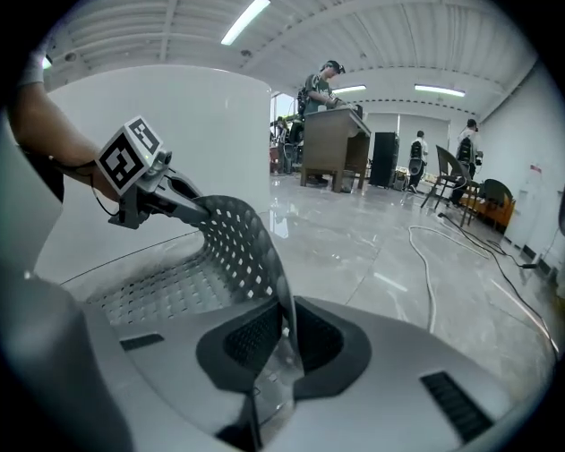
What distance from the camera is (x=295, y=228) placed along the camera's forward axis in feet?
1.561

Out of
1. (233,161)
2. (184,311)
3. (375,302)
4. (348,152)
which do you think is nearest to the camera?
(184,311)

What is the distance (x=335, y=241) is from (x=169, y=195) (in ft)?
1.375

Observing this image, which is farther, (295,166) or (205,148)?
(295,166)

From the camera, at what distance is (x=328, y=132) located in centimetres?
103.2

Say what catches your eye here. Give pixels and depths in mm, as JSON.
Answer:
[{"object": "mat", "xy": [232, 244], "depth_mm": 211}, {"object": "tub wall", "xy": [175, 149], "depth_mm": 310}]

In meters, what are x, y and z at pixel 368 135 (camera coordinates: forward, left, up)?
(1.282, -1.021, 1.089)

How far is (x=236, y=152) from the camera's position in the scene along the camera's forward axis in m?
0.450

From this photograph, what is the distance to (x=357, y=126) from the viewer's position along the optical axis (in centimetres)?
109.4

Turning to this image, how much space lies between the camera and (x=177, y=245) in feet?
1.169

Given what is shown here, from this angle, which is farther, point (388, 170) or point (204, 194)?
point (388, 170)

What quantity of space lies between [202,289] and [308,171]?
55.09 inches

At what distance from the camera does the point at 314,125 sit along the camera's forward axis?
1095mm

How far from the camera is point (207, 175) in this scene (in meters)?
0.410

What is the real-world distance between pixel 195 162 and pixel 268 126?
0.328 meters

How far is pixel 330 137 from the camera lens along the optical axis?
103.0cm

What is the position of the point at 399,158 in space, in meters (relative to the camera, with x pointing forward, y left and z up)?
(3.146, -3.612, 2.107)

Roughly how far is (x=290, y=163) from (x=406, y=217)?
3.503 m
